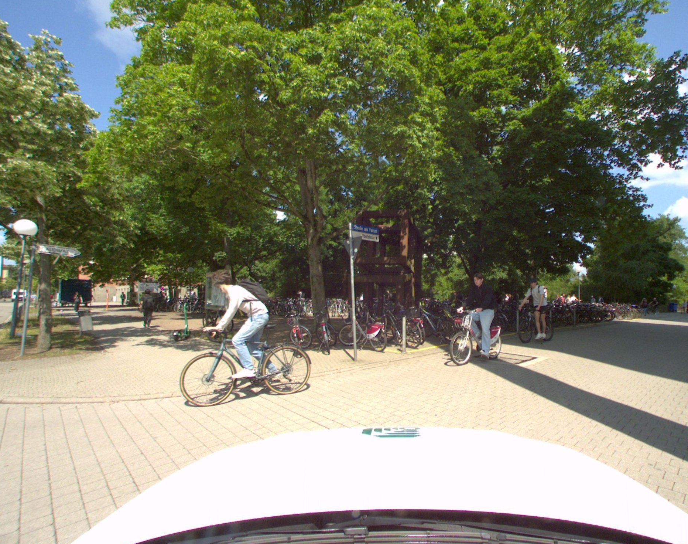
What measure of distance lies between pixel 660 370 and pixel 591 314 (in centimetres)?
1416

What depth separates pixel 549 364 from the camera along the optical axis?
6.69m

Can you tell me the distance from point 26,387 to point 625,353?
12046 millimetres

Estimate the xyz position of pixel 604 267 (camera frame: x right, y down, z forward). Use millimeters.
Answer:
(31215, -547, 39288)

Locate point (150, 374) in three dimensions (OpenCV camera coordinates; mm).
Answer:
(-3413, 1844, 6841)

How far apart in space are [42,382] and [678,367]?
11687 mm

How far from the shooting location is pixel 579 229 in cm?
1247

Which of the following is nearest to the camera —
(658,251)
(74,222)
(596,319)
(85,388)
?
(85,388)

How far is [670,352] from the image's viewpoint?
825cm

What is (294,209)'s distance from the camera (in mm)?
10966

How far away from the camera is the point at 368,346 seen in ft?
30.0

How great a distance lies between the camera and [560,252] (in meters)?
13.9

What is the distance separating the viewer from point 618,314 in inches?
880

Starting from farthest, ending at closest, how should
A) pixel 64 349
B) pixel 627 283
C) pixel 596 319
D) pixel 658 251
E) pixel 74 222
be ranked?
pixel 658 251 > pixel 627 283 > pixel 596 319 > pixel 74 222 > pixel 64 349

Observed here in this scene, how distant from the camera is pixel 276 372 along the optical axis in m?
5.27

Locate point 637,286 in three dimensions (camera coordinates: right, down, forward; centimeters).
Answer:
(3319, 159, 3658)

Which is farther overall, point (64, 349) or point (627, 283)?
point (627, 283)

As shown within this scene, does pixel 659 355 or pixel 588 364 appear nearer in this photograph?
pixel 588 364

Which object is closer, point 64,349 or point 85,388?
point 85,388

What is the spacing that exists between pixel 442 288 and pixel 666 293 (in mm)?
36195

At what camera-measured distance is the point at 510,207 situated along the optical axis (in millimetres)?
12608

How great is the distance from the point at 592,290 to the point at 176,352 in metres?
48.0

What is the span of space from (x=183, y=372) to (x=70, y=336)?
302 inches
